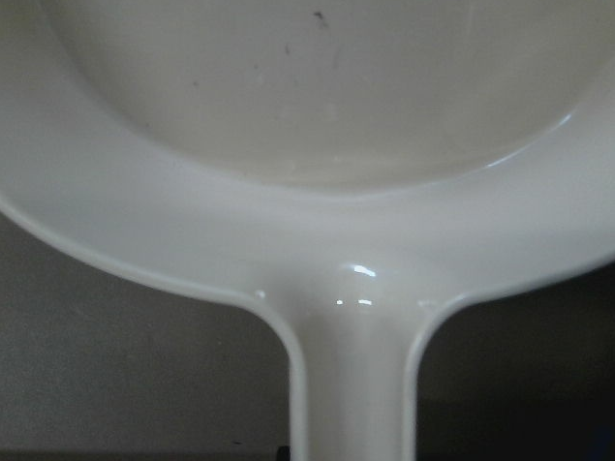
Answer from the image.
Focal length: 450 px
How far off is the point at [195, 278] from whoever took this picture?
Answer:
4.9 in
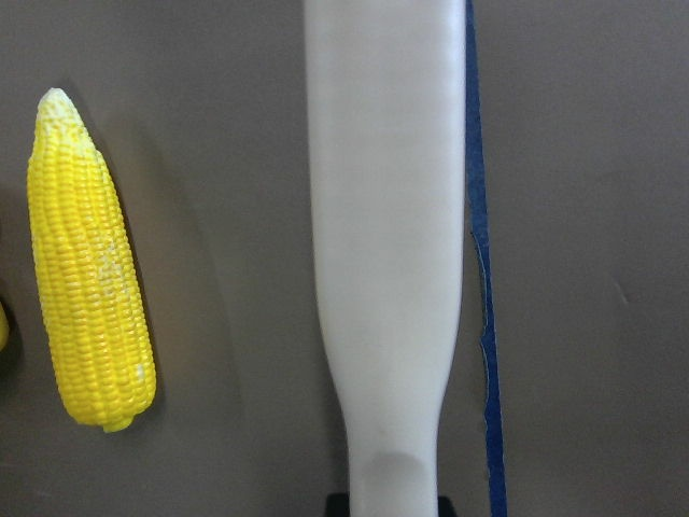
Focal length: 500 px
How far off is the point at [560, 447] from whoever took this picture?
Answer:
11.9 in
